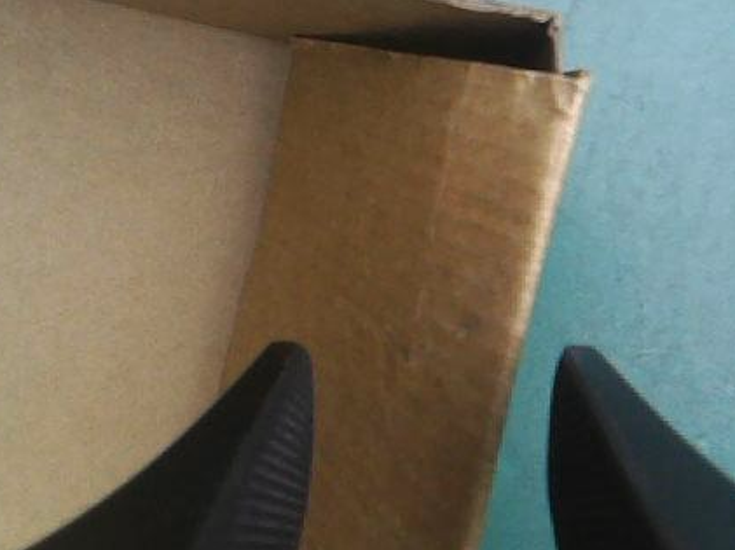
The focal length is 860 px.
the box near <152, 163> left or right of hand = left
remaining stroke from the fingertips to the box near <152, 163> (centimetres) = 11.8
